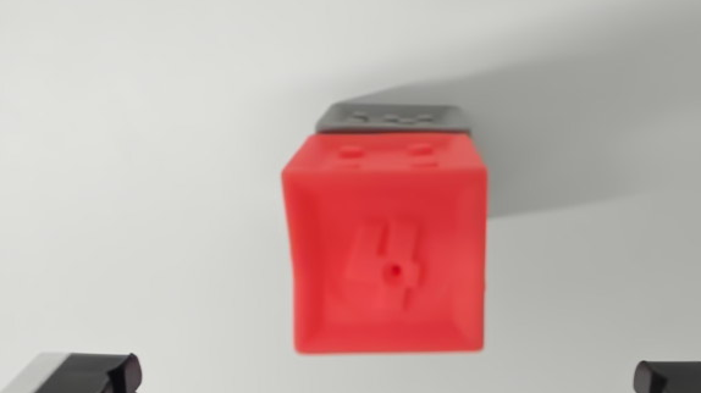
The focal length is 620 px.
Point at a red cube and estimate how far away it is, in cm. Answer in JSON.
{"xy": [386, 206], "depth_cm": 16.2}
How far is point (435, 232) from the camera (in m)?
0.16
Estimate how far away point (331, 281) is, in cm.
16.8
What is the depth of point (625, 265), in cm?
27.8
